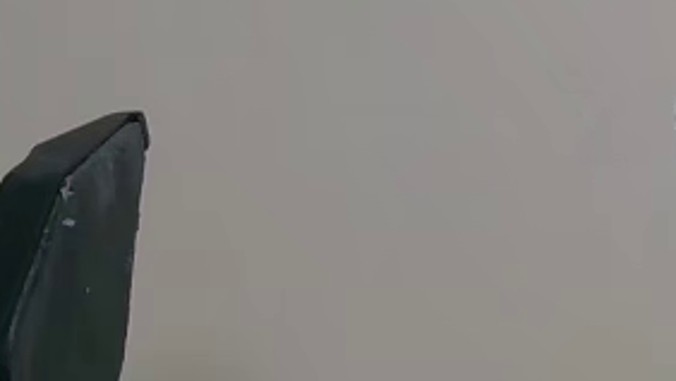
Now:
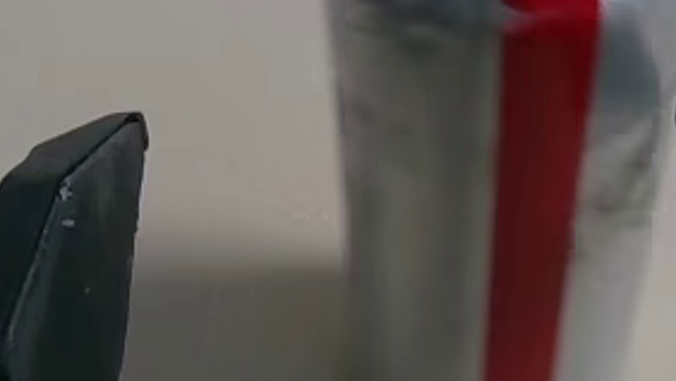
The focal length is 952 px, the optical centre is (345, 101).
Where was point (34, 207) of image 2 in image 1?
on the gripper
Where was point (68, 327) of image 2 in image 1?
on the gripper
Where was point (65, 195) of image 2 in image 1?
on the gripper
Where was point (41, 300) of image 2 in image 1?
on the gripper
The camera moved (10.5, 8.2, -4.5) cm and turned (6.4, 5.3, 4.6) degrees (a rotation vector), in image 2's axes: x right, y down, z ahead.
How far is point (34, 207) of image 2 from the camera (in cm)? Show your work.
In image 1: it moves with the camera, so can't triangulate
Depth by eye ~ 9.5 cm
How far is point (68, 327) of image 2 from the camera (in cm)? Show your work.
In image 1: it moves with the camera, so can't triangulate
Depth by eye ~ 9.3 cm
